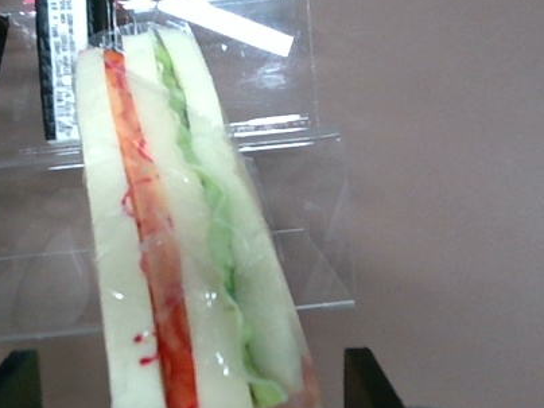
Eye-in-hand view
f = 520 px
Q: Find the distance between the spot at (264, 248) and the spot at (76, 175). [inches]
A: about 10 inches
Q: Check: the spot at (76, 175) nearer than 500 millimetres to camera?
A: yep
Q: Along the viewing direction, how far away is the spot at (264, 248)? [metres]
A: about 0.15 metres
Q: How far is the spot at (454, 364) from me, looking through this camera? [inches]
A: about 16 inches
